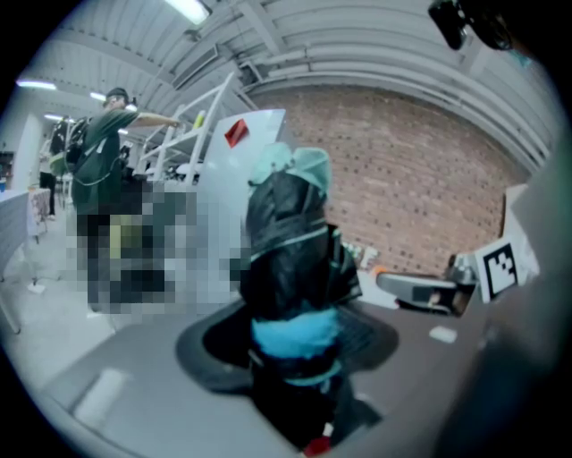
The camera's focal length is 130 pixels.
Input: camera to point (x=315, y=312) distance pls
Use inches.
Output: 2.5 in.
Input: For this image, determine the depth of point (x=365, y=292). Use inches.
Output: 23.5 in.
Input: quick check: point (x=248, y=135) or point (x=348, y=180) closer to cam?
Output: Point (x=248, y=135).
Input: Say the depth of point (x=270, y=168). Use inches.
Output: 2.9 in.
Input: Under 20 in from the camera, point (x=337, y=125)?
Output: No.
Input: Under 40 in from the camera, point (x=237, y=139)?
Output: Yes.
